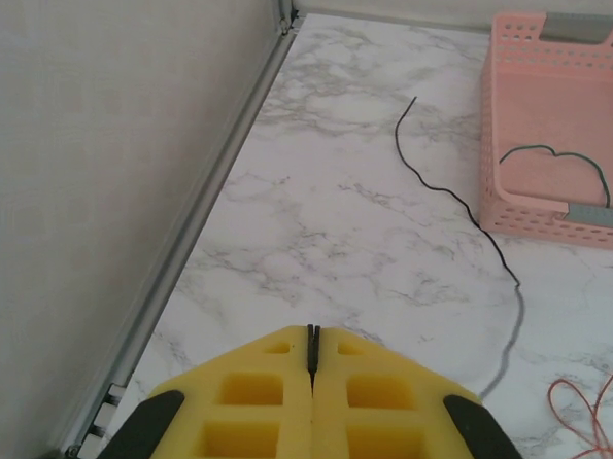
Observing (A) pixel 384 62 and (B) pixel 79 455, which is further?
(A) pixel 384 62

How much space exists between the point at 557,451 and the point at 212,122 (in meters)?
0.537

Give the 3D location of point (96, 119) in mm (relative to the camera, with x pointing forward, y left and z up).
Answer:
(360, 189, 99)

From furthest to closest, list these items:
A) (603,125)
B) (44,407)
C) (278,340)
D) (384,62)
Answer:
(384,62) > (603,125) > (44,407) > (278,340)

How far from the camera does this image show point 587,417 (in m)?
0.354

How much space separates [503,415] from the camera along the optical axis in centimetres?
36.1

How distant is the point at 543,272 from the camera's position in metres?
0.420

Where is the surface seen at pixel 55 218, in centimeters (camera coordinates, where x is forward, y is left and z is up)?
(33.9, 21.3, 0.9)

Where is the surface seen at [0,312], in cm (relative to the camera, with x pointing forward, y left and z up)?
(30.9, 23.6, -6.4)

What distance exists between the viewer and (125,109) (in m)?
0.393

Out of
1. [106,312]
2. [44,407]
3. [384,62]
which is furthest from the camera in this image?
[384,62]

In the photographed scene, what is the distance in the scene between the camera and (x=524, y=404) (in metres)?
0.363

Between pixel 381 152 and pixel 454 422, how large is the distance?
1.568 feet

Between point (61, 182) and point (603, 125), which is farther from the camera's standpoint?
point (603, 125)

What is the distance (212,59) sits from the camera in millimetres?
532

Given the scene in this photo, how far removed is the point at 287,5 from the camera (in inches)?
26.89

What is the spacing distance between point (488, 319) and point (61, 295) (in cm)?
41.0

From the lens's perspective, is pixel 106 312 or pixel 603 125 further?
pixel 603 125

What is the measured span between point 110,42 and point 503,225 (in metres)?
0.425

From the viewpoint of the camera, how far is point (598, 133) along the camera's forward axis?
19.44 inches

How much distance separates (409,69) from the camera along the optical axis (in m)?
0.581

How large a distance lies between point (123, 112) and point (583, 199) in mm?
506

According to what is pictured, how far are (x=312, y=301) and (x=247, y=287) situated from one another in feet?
0.240
